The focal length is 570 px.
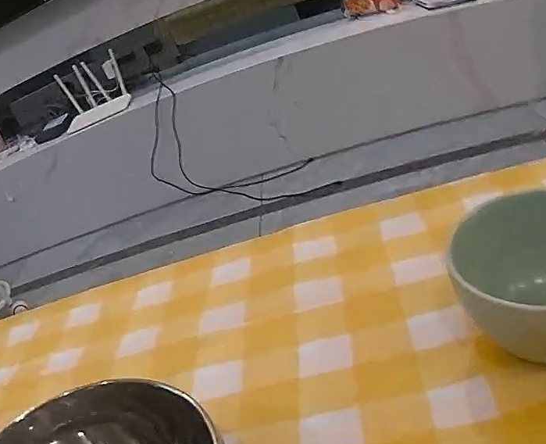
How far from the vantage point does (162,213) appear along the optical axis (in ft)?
5.488

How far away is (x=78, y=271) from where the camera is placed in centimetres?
154.4

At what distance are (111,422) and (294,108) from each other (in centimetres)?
142.2

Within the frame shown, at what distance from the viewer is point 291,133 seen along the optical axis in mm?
1608

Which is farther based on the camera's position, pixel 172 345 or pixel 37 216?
pixel 37 216

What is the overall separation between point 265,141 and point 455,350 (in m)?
1.371

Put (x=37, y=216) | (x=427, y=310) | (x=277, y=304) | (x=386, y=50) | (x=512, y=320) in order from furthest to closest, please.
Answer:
1. (x=37, y=216)
2. (x=386, y=50)
3. (x=277, y=304)
4. (x=427, y=310)
5. (x=512, y=320)

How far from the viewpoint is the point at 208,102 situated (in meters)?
1.565

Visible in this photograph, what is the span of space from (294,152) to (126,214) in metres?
0.532

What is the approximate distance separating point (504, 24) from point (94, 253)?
1.313 m

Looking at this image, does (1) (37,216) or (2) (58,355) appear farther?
(1) (37,216)

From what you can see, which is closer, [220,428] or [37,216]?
[220,428]

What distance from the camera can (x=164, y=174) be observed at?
1.662 meters

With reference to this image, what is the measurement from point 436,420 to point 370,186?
1162 millimetres

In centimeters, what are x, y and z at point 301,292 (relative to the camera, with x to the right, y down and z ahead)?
(1.8, 4.4, 36.7)

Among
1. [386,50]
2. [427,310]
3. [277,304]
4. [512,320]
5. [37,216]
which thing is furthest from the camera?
[37,216]

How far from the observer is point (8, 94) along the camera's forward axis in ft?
5.940

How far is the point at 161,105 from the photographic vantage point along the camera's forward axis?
1568 millimetres

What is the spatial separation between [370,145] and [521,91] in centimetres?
47.3

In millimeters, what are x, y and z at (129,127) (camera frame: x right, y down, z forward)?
(-392, -271, 1595)

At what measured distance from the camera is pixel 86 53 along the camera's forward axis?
1741mm

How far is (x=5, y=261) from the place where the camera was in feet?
5.903

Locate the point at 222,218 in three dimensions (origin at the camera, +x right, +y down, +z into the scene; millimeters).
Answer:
(-129, -9, 1501)
